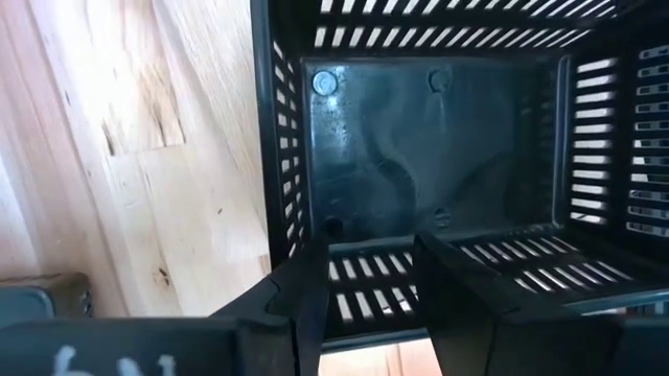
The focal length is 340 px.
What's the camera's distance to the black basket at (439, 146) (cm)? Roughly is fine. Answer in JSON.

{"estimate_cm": 20}

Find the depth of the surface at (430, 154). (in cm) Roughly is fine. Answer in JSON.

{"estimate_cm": 20}

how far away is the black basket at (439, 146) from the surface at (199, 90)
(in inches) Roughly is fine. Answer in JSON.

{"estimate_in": 5}

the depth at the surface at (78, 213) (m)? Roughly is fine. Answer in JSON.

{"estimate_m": 0.18}

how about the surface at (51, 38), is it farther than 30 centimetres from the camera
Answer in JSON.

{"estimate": false}

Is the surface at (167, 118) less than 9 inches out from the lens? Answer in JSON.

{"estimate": true}

